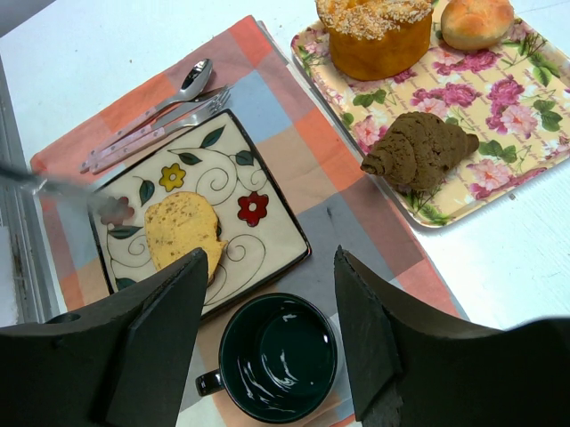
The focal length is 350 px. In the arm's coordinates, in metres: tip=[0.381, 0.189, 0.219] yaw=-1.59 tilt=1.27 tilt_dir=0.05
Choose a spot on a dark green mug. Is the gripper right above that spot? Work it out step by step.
Dark green mug: pixel (280, 364)
Spot straight below the gripper: (326, 311)
Error right in the picture ≈ -0.040 m
Error up in the picture ≈ -0.047 m
Picture right, in the arm's axes = (cos(yaw), sin(yaw)) = (cos(-1.59), sin(-1.59)) = (-0.019, -1.000)
Picture up, in the arm's axes = (-sin(yaw), cos(yaw)) = (1.000, -0.019)
Move = error right · picture right + error up · picture up = -0.040 · (-0.019, -1.000) + (-0.047) · (1.000, -0.019) = (-0.046, 0.041) m
Target = tip + move = (0.381, 0.189) + (-0.046, 0.041) = (0.335, 0.230) m
Length of the move = √((-0.046)² + 0.041²) = 0.062 m
Lined up (within 0.02 m)? 0.062 ≥ 0.02, so no
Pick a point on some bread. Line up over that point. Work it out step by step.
Bread: pixel (474, 24)
Spot straight below the gripper: (326, 311)
Error right in the picture ≈ 0.166 m
Error up in the picture ≈ 0.273 m
Picture right, in the arm's axes = (cos(yaw), sin(yaw)) = (cos(-1.59), sin(-1.59)) = (-0.019, -1.000)
Picture up, in the arm's axes = (-sin(yaw), cos(yaw)) = (1.000, -0.019)
Move = error right · picture right + error up · picture up = 0.166 · (-0.019, -1.000) + 0.273 · (1.000, -0.019) = (0.270, -0.171) m
Target = tip + move = (0.381, 0.189) + (0.270, -0.171) = (0.651, 0.018) m
Length of the move = √(0.270² + (-0.171)²) = 0.320 m
Lined up already (within 0.02 m)? 0.320 ≥ 0.02, so no
